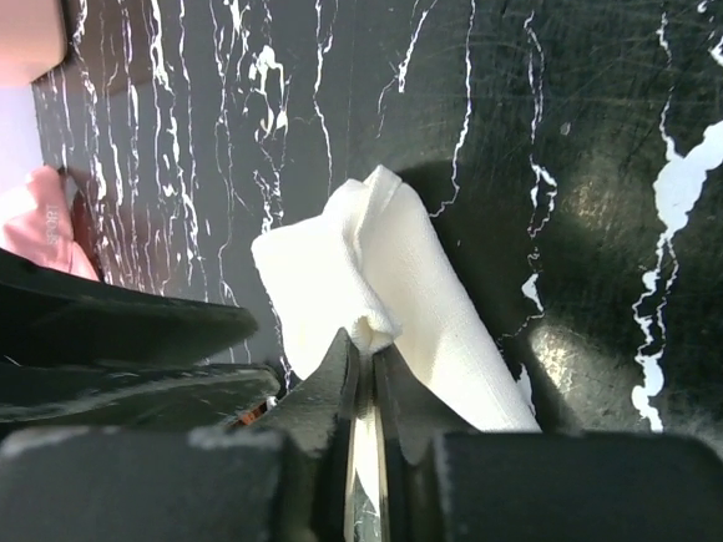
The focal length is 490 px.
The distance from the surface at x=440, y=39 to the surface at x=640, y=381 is 12 cm.
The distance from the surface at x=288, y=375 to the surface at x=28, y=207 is 42 cm.
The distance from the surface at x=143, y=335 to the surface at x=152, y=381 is 4 cm.
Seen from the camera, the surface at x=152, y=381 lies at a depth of 15 cm.
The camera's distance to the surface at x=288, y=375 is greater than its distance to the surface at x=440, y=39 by 11 cm.
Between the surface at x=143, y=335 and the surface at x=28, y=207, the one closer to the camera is the surface at x=143, y=335.
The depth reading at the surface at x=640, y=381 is 13 cm.
